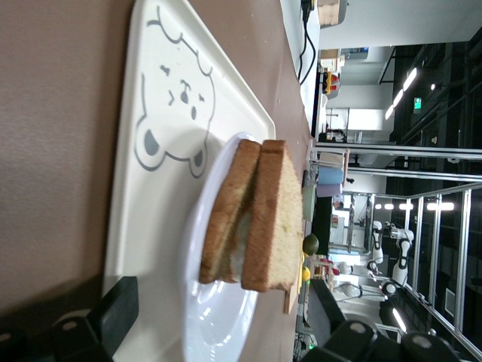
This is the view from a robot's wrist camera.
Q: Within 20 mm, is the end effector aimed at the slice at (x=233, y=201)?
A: no
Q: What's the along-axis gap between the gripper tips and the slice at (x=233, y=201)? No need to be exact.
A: Close to 65 mm.
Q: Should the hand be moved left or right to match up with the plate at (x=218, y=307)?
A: Looks like left.
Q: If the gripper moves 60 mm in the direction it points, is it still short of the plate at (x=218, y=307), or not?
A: yes
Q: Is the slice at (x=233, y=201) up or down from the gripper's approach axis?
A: Go up.
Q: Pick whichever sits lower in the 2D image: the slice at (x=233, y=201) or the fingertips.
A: In the 2D image, the fingertips appear lower than the slice at (x=233, y=201).
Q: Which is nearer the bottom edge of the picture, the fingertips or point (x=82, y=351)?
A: Point (x=82, y=351) is nearer the bottom of the picture than the fingertips.
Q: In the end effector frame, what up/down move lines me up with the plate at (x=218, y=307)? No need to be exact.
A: Should be 76 mm down.
